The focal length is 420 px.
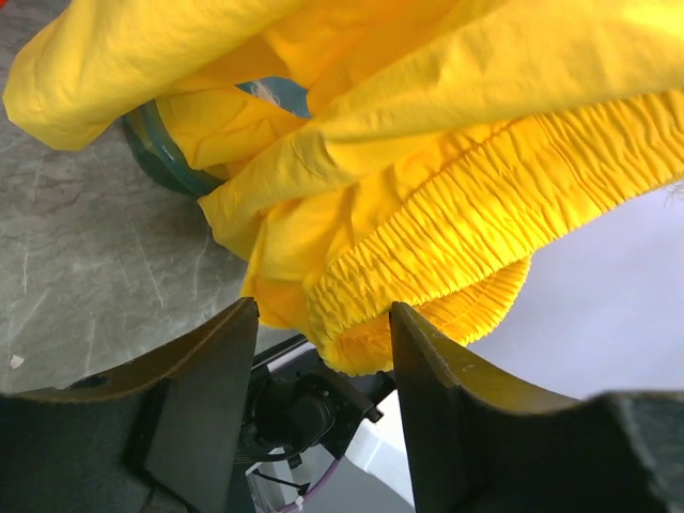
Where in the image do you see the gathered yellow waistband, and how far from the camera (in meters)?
(481, 224), 0.141 meters

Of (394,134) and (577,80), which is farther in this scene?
(394,134)

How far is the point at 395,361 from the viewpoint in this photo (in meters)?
0.142

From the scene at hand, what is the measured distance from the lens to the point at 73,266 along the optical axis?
1.094ft

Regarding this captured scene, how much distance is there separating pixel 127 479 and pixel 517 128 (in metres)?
0.137

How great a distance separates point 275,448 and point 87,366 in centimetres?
19.7

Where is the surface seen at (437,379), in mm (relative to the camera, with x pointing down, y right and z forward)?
(24, 19, 82)

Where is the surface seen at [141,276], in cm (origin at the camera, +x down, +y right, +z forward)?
(1.5, -17.9, 37.5)

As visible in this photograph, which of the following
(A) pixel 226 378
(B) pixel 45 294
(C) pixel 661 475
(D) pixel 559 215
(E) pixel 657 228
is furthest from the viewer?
(E) pixel 657 228

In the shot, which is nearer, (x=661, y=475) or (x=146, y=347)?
(x=661, y=475)

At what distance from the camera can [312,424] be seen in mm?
339

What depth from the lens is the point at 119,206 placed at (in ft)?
1.224

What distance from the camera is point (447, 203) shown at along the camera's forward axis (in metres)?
0.143

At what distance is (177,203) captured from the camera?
42.0 cm

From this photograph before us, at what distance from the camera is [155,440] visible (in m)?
0.069

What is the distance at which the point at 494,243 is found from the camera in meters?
0.141

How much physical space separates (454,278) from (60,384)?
0.310 metres

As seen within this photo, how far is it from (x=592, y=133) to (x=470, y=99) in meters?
0.039
